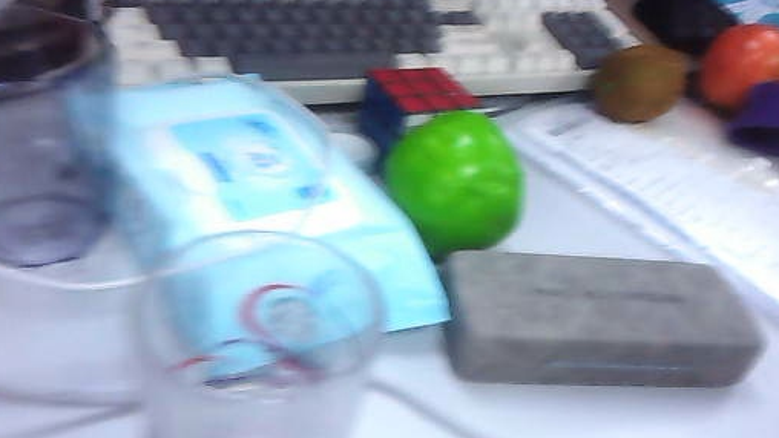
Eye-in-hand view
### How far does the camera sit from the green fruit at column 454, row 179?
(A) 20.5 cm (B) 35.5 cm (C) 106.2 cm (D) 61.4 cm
B

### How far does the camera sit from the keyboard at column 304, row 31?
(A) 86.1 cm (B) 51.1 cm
B

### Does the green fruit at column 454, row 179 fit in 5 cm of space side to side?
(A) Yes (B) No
B

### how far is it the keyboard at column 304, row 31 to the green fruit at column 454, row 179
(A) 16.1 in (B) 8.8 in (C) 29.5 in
B

